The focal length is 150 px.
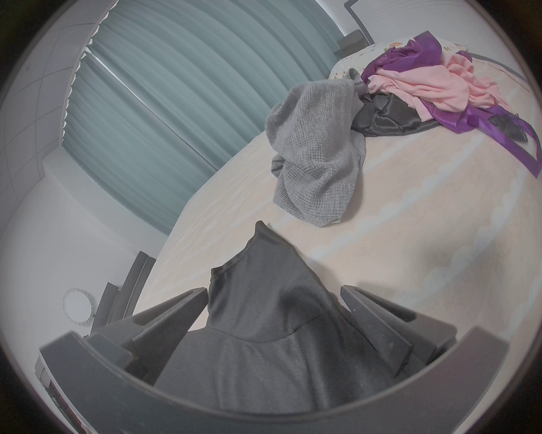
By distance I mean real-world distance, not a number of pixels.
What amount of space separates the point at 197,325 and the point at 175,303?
199 millimetres

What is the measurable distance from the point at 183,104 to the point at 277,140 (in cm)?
149.4

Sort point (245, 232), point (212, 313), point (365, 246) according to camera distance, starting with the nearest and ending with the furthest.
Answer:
point (365, 246) < point (212, 313) < point (245, 232)

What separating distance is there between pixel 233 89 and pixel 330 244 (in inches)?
56.97

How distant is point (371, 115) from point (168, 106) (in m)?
1.675

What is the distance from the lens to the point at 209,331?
0.160 m

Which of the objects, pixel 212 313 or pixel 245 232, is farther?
pixel 245 232

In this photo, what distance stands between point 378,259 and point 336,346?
77 millimetres

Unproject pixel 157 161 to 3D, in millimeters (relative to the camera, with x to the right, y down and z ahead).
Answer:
(-1335, -662, 1402)

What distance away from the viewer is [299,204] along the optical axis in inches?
5.88

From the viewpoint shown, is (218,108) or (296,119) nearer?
(296,119)

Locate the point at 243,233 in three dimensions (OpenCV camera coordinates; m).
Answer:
(-0.050, 0.031, 0.270)

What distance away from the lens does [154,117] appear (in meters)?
1.063

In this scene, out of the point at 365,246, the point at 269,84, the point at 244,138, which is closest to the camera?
the point at 365,246

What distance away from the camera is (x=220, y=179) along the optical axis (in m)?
0.824

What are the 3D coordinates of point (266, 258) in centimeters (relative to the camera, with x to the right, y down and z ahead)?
(-0.5, 5.2, 17.7)

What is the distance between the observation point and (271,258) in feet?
0.560

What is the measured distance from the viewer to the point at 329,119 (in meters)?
0.153

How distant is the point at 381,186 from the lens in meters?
0.140

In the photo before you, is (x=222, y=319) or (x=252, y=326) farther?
(x=222, y=319)

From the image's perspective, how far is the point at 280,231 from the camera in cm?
20.9

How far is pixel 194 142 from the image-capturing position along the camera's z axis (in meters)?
1.285

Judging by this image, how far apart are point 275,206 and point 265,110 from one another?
1262 millimetres
